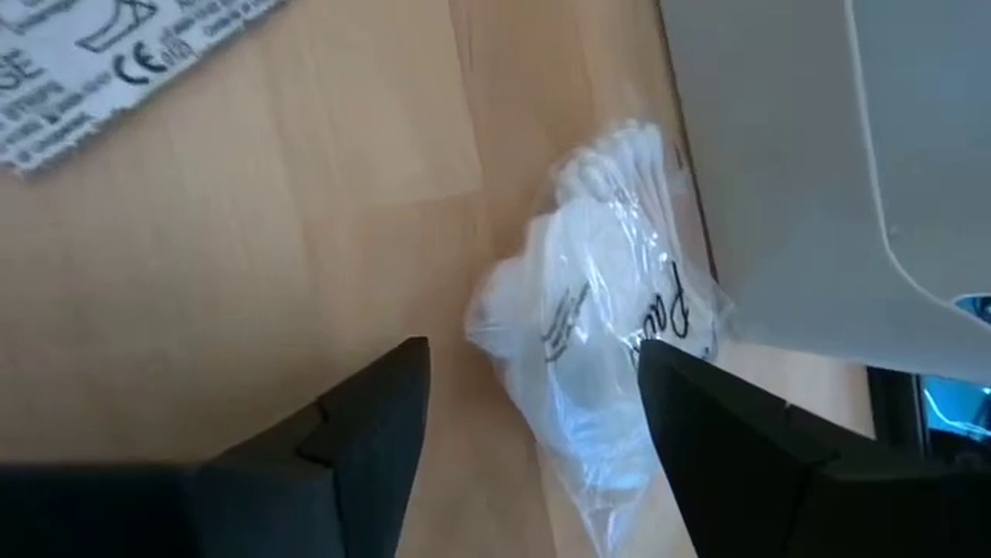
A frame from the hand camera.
Is the wrapped packet @ 596,341 left or right of the robot hand? right
Still short of the wrapped packet @ 596,341 after the jaws advance 0.4 inches straight ahead? Yep
